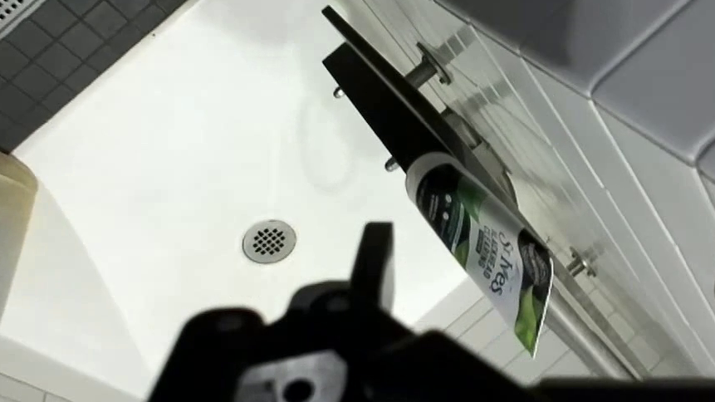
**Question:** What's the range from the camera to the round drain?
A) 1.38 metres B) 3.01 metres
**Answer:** A)

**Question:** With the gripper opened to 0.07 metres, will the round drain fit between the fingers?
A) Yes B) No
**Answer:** B)

